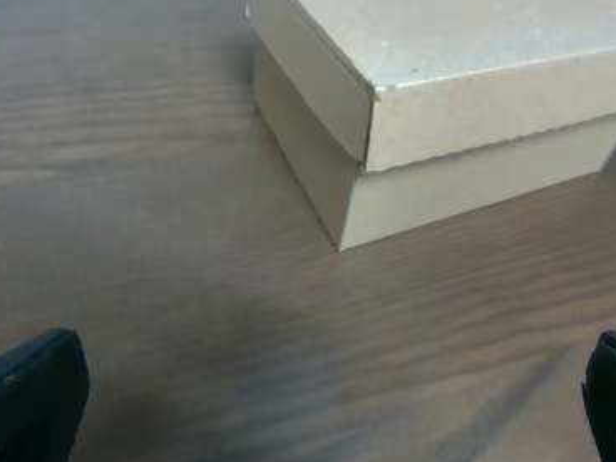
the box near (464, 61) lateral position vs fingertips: right: 2.2 in
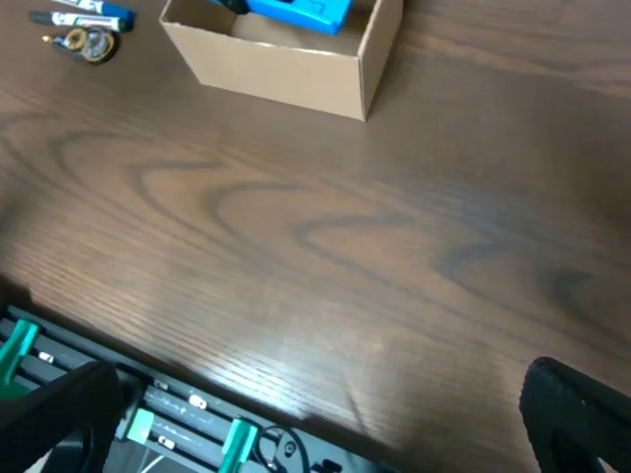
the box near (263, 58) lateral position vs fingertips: left: 2.0 in
